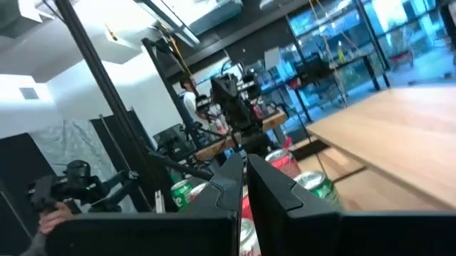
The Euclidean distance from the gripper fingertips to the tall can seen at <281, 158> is 394 mm.
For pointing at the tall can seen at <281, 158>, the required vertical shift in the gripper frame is down.
